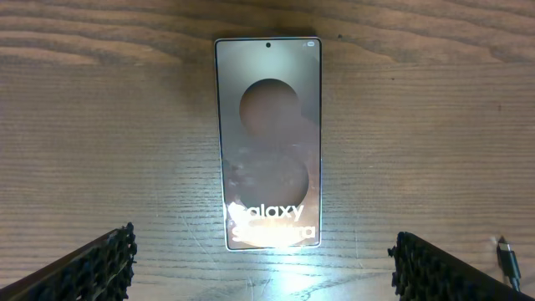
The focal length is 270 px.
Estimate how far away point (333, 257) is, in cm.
23.6
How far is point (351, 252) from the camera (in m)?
0.237
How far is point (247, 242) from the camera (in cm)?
21.8
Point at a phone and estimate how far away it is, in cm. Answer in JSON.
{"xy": [268, 68], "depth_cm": 19.5}
